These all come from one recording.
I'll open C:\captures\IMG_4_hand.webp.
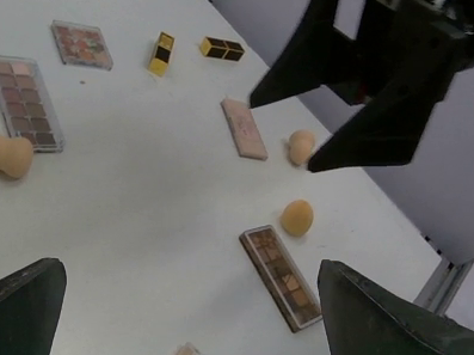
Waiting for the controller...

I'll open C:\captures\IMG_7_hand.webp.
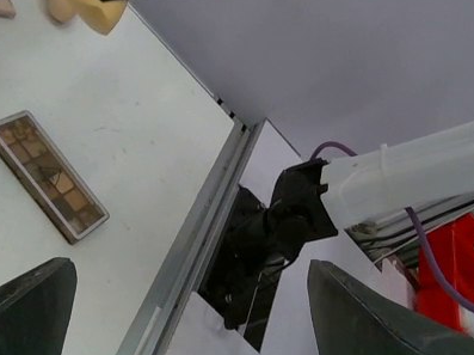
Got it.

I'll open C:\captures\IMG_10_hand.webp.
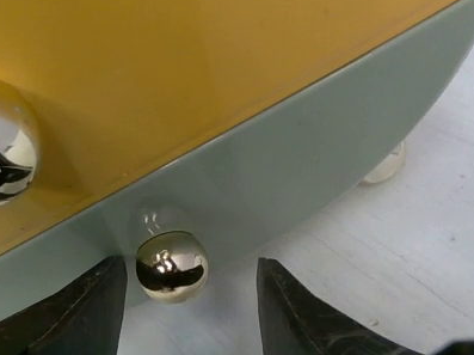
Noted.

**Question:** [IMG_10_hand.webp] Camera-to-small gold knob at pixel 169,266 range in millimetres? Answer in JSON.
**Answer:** {"result_mm": 131}

